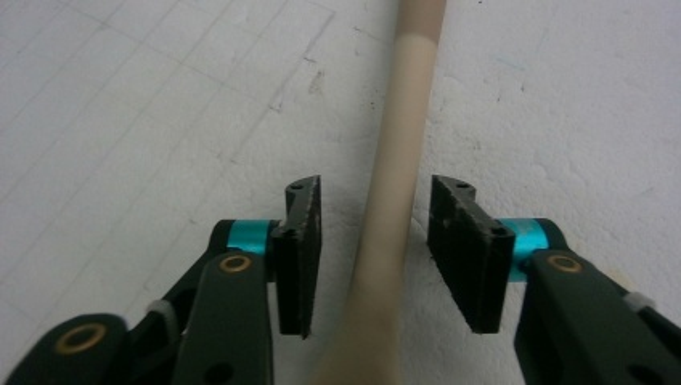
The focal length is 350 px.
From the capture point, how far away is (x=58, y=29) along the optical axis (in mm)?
137

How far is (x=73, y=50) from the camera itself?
134 millimetres

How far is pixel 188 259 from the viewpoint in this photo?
0.109 meters

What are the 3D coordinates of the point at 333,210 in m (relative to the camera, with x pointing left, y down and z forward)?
(0.003, 0.006, 0.113)

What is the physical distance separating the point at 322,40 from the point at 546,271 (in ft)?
0.361

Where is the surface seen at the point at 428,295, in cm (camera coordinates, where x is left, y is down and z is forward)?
(-2.6, 3.2, 10.5)

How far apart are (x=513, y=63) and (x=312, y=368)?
0.125m

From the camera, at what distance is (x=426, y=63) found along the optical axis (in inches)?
4.91

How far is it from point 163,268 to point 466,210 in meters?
0.091

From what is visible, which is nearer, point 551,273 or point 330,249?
point 551,273

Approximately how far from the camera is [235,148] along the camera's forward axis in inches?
4.74

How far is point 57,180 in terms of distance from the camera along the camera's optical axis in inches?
4.64

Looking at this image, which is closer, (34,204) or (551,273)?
(551,273)

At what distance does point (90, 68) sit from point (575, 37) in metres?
0.185

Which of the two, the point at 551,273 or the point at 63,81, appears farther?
the point at 63,81

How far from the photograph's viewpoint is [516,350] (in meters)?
0.072

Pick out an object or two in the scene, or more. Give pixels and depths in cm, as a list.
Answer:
- handle [397, 185]: 9.5 cm

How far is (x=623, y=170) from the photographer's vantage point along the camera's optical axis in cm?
11.6
